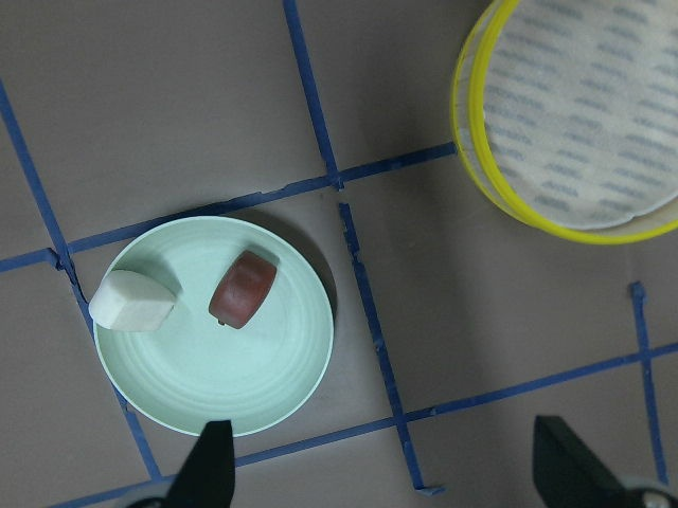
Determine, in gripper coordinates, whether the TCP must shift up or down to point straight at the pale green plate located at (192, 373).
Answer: down
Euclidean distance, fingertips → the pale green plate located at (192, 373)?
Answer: 12.7 inches
